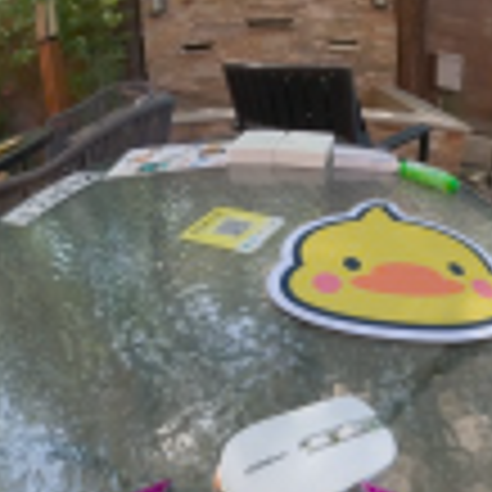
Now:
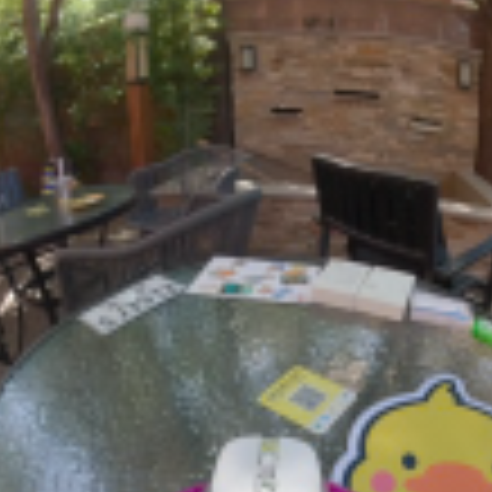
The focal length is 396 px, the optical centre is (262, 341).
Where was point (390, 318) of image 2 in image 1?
[312, 166]
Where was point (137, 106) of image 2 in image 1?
[49, 63]
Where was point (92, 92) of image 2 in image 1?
[4, 60]
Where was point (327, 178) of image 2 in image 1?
[240, 83]
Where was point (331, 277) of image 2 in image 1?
[248, 141]
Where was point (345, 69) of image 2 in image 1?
[256, 1]
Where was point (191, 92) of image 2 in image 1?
[102, 41]
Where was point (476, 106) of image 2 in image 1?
[393, 24]
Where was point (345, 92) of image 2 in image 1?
[257, 22]
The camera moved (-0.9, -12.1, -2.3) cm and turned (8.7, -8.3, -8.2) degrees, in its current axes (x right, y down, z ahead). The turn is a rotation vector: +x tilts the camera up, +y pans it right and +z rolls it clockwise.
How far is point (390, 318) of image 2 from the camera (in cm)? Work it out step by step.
In image 1: (312, 166)
Lens distortion: too large to triangulate
Depth ≈ 58.2 cm
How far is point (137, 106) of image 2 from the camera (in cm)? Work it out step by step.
In image 1: (49, 63)
Lens distortion: too large to triangulate
Depth ≈ 295.1 cm
